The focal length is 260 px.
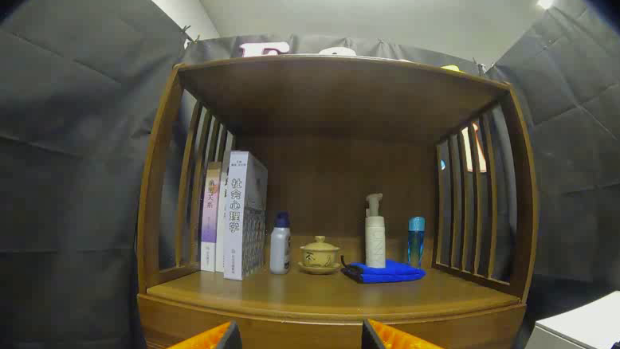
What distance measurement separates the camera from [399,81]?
38.0cm

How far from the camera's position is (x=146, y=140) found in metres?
0.940

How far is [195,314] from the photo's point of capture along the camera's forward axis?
0.253 metres

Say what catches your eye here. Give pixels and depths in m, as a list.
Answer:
- drawer (293, 339): 0.243 m
- wooden cabinet (333, 276): 0.460 m
- white pump bottle (375, 232): 0.527 m
- slim blue bottle (416, 240): 0.513 m
- dark blue cap (282, 220): 0.500 m
- folded blue cloth (385, 272): 0.429 m

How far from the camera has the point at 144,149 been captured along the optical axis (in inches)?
36.51

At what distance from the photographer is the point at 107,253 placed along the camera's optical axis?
2.174 feet

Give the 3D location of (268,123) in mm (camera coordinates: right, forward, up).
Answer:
(-95, 591, 139)

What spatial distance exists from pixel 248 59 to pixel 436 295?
494 millimetres

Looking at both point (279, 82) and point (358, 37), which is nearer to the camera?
point (279, 82)

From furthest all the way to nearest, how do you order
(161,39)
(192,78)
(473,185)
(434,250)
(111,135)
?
(161,39) > (111,135) > (434,250) > (473,185) > (192,78)

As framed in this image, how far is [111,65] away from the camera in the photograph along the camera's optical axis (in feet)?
2.468

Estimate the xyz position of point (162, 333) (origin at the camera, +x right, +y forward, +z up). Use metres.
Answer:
(-0.200, 0.244, -0.235)

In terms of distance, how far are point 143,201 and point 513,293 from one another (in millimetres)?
556

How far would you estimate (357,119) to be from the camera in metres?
0.555

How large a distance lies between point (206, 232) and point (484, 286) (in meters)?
0.525

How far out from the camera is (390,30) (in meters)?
1.359

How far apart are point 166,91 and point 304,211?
1.442 feet

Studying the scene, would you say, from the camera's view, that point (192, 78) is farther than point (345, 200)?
No
